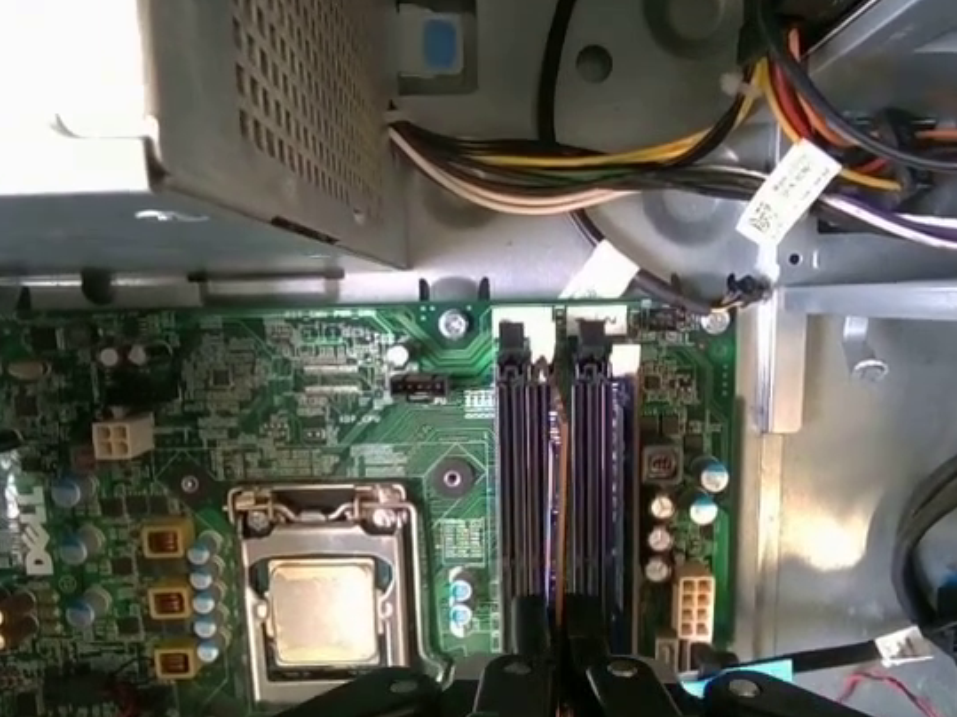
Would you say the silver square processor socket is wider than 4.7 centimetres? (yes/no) No
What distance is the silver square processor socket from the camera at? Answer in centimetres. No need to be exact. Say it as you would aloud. Twenty centimetres
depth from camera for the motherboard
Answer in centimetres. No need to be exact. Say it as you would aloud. Twenty centimetres
